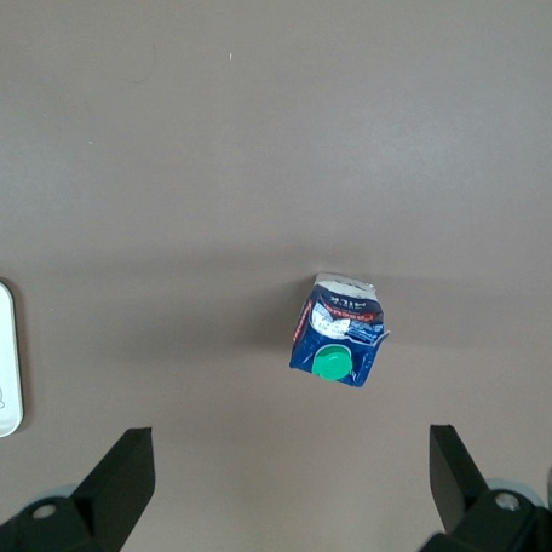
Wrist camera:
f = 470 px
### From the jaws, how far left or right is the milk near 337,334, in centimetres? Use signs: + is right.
2.5

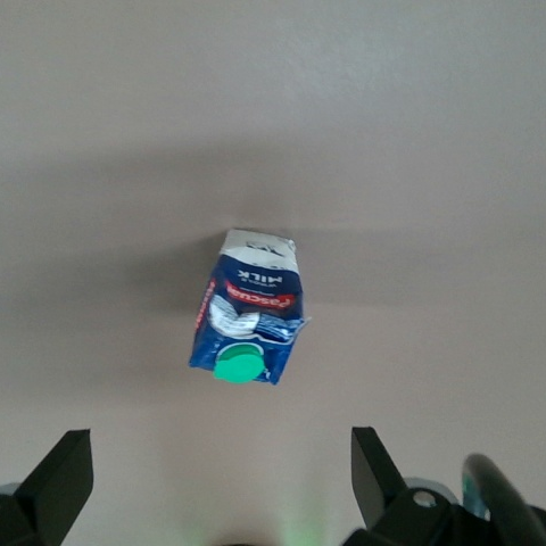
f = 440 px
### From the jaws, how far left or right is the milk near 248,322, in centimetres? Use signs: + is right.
1.1

